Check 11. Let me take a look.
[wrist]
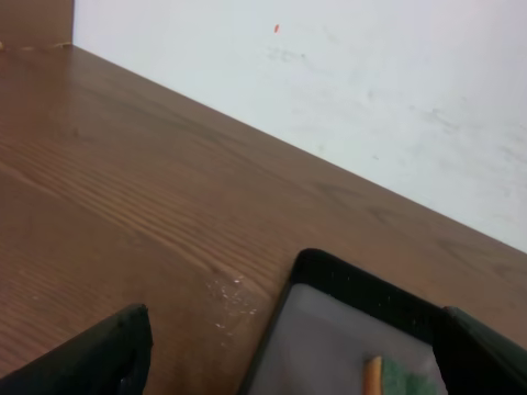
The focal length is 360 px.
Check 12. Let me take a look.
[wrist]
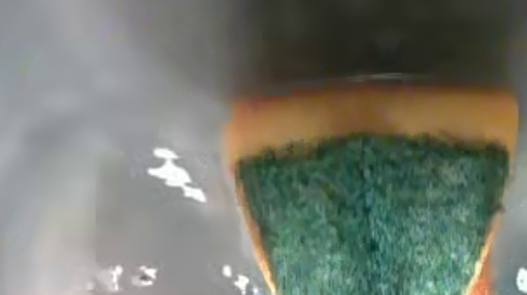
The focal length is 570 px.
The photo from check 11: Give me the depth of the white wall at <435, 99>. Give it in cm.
51.0 centimeters
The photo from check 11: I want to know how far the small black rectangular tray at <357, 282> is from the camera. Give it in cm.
34.1 centimeters
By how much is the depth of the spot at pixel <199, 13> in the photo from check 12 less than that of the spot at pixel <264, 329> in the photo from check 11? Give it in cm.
17.9 centimeters
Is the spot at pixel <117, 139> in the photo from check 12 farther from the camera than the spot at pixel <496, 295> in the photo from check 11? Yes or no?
No
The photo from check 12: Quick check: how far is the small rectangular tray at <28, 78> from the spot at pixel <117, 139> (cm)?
2.1 centimeters
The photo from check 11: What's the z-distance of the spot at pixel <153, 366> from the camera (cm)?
25.0 centimeters
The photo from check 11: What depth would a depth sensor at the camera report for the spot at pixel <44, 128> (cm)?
43.7 centimeters
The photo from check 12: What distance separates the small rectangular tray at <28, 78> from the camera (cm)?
12.8 centimeters
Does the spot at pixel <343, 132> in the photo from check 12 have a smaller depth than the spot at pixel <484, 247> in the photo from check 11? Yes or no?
Yes
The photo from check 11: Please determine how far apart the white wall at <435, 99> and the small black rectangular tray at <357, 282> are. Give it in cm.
33.0 centimeters
